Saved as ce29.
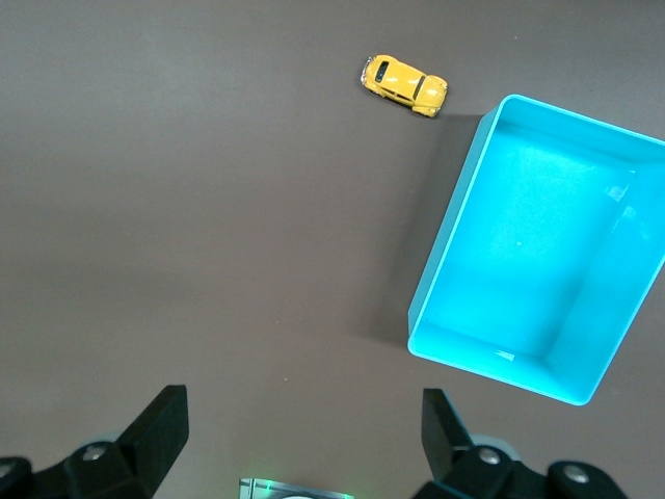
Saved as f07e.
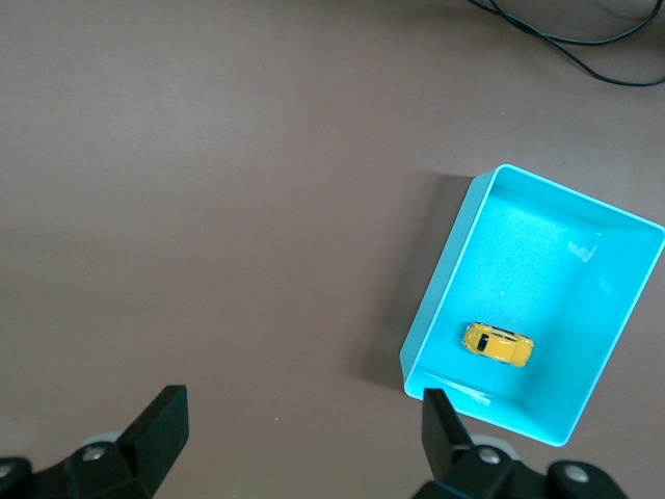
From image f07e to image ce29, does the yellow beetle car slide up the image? yes
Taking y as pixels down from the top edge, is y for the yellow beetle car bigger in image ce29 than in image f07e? no
